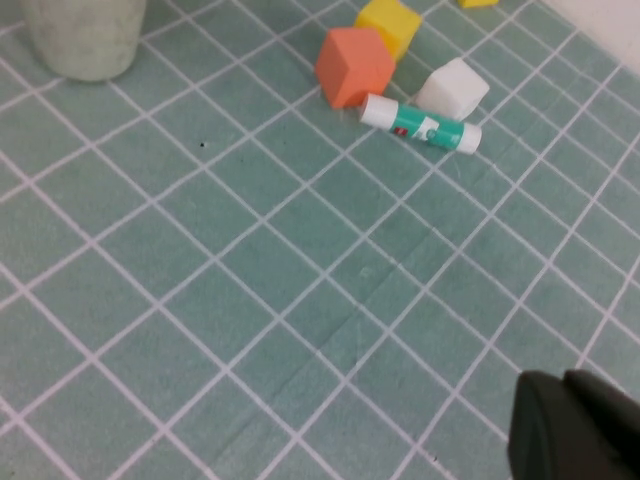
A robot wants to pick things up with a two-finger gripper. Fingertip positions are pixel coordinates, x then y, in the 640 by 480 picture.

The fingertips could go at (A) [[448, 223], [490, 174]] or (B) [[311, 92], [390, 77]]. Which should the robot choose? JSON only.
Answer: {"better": "B", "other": "misses"}

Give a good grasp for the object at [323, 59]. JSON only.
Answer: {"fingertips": [[294, 82], [419, 104]]}

